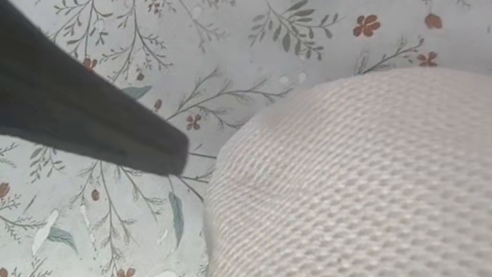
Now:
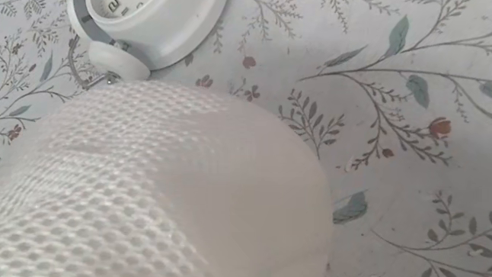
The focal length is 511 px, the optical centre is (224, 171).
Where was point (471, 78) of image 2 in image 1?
out of view
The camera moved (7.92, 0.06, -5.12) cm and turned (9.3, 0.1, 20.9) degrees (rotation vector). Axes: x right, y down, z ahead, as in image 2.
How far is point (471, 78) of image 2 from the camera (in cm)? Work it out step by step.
Match in image 1: out of view, so can't triangulate
Estimated depth ~ 28.8 cm
